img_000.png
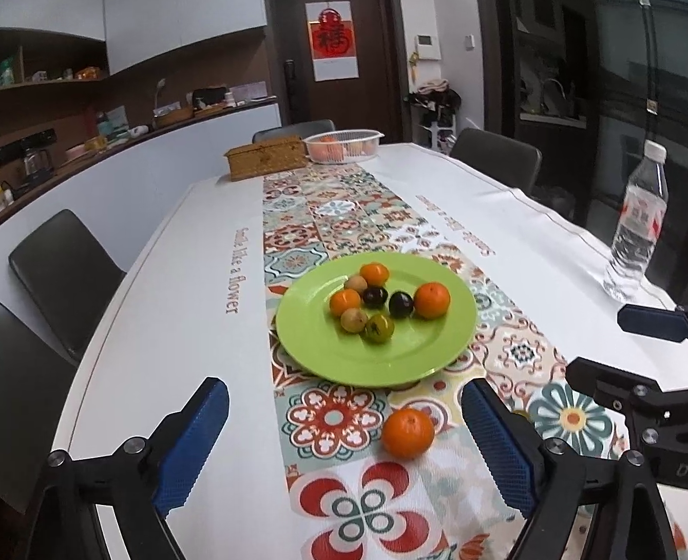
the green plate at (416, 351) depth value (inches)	11.6
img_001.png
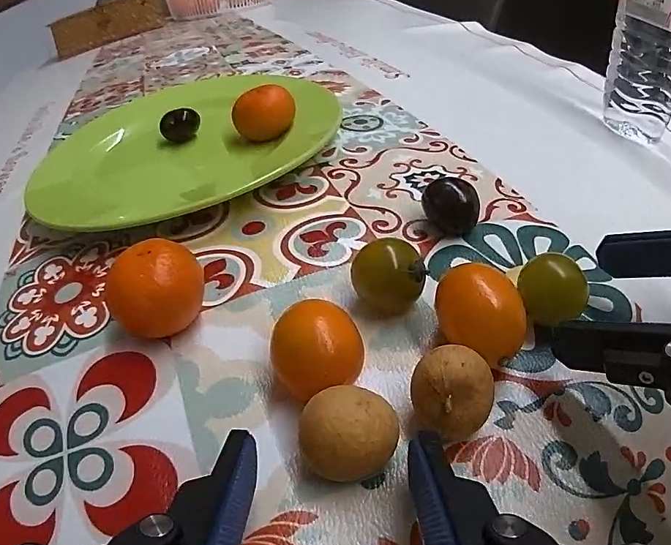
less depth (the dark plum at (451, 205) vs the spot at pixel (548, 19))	dark plum at (451, 205)
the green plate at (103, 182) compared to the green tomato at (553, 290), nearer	green tomato
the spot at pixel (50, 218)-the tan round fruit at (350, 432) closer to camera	tan round fruit at (350, 432)
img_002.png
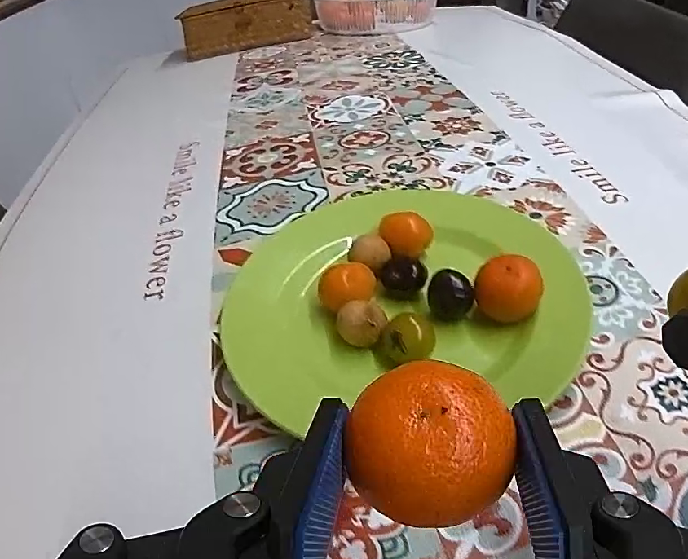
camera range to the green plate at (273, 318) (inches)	11.8
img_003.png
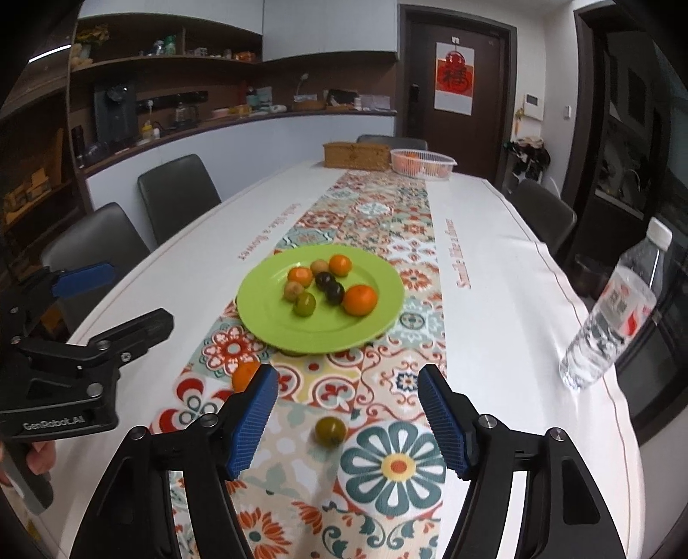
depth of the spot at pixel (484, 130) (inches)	69.6
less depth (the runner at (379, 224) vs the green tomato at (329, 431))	green tomato
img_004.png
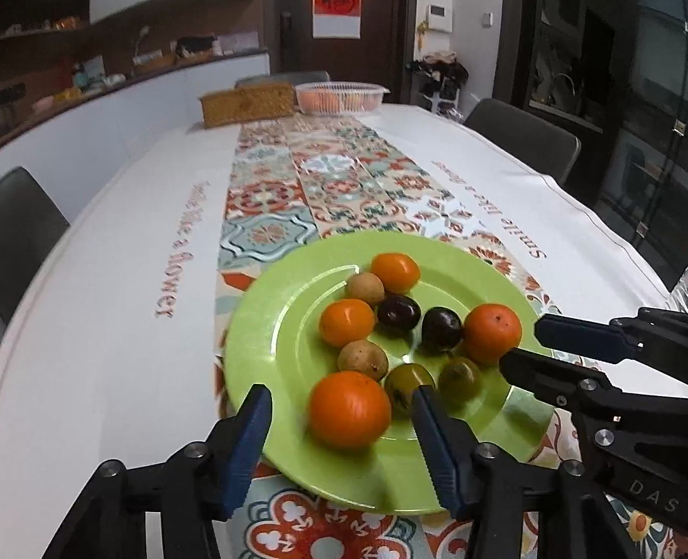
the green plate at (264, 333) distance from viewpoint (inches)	7.5
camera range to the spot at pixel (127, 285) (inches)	9.9
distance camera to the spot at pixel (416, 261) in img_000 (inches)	16.0
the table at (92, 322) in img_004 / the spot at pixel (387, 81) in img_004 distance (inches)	94.8
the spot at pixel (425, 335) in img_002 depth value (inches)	10.2
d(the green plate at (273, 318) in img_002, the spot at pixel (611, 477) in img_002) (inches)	8.2
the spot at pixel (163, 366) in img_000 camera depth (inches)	12.6
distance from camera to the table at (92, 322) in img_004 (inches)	8.5
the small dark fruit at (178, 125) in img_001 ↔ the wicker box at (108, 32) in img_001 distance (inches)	30.6
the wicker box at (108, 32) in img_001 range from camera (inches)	31.4
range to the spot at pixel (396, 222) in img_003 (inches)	22.1
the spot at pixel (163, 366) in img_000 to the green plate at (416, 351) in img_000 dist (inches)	11.3
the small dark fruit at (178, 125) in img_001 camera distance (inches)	11.2
